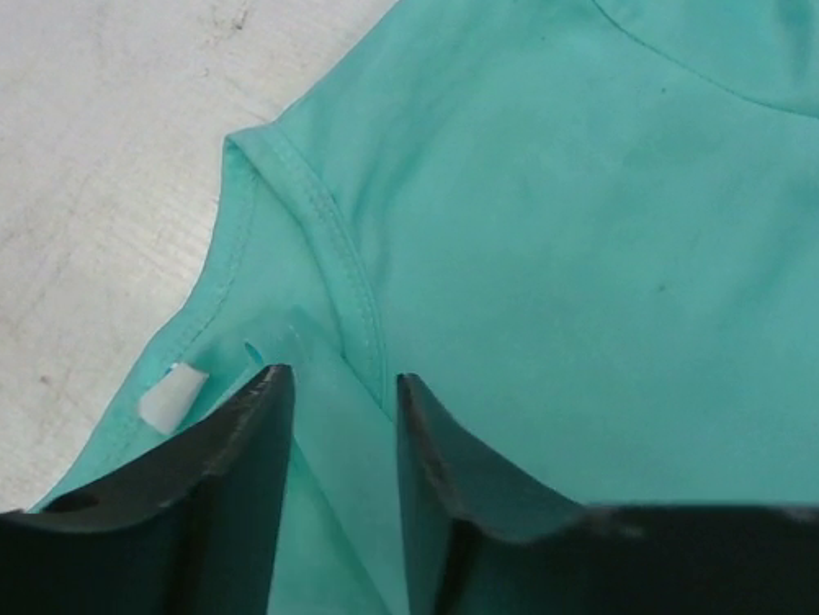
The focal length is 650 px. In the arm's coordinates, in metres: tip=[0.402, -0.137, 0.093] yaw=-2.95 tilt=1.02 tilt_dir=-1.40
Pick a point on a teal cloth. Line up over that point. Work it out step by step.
Teal cloth: pixel (582, 197)
Where the gripper would land: (342, 389)
Offset right in the picture ≈ 0.086 m
Offset up in the picture ≈ 0.069 m
Picture right, in the arm's axes = (cos(yaw), sin(yaw)) = (cos(-2.95), sin(-2.95)) = (-0.982, -0.190)
Picture up, in the arm's axes = (-sin(yaw), cos(yaw)) = (0.190, -0.982)
Move = offset right × picture right + offset up × picture up = 0.086 × (-0.982, -0.190) + 0.069 × (0.190, -0.982) = (-0.071, -0.084) m
New position = tip + move = (0.402, -0.137) + (-0.071, -0.084) = (0.331, -0.221) m
Length of the move = √((-0.071)² + (-0.084)²) = 0.110 m
Lined up already (within 0.02 m)? 0.110 ≥ 0.02, so no
